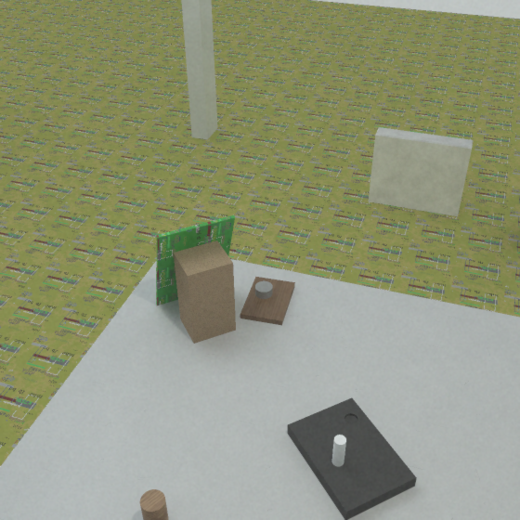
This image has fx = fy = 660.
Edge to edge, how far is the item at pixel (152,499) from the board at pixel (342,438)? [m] 0.17
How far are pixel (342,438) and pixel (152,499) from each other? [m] 0.21
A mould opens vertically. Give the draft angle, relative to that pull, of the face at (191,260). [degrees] 90
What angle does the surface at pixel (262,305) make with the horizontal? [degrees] 0
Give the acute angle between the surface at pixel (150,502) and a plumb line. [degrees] 90
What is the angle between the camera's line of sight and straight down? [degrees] 53
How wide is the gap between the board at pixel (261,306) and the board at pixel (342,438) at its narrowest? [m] 0.17
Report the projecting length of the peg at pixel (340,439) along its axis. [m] 0.04
